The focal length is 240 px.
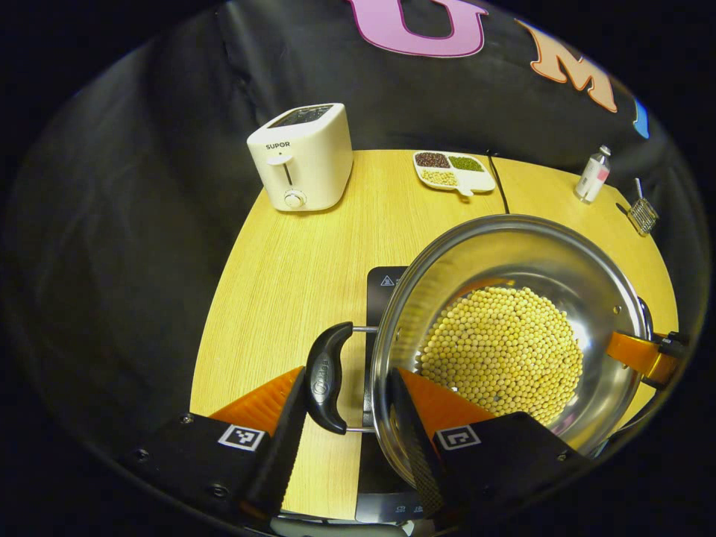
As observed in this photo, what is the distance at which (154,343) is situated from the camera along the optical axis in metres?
0.26

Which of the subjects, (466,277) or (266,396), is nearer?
(266,396)

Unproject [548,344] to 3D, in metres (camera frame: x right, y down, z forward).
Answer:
(0.181, 0.081, 0.161)

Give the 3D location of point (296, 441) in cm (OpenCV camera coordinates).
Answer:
(-3.0, 9.7, 8.6)

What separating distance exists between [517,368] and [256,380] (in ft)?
0.86

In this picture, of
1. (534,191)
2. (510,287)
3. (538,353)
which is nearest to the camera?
(538,353)

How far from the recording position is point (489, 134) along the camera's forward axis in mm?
435

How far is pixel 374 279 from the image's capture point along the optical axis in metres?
0.24

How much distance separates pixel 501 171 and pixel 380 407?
0.56 meters

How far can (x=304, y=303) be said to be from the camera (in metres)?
0.28

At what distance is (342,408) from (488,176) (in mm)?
494

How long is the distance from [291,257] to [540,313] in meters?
0.32

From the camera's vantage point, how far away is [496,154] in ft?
1.58

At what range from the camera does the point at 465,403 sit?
0.09 meters

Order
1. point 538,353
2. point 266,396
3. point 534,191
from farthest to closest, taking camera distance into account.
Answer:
1. point 534,191
2. point 538,353
3. point 266,396

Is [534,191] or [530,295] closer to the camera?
[530,295]

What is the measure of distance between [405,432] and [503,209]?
0.41m

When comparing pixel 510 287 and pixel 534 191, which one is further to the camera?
pixel 534 191

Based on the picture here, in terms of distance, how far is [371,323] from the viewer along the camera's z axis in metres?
0.21

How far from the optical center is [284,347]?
0.802 ft

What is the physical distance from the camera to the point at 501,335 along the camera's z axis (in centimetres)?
17.7

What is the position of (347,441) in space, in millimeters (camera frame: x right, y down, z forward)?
(-9, 193, 176)

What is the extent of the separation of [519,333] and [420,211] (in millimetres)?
256
